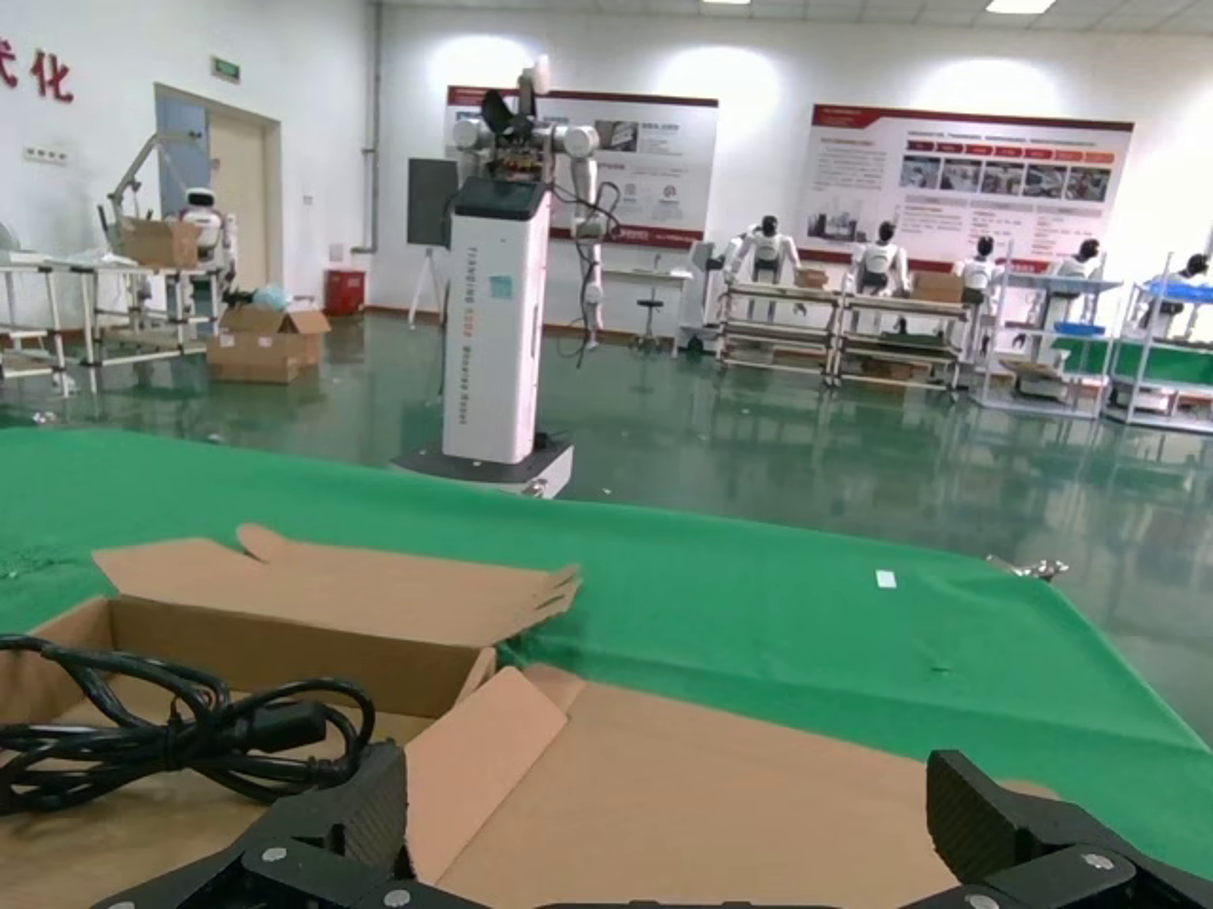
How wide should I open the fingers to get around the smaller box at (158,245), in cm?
Approximately 29.6 cm.
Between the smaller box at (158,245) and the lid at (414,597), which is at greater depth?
the smaller box
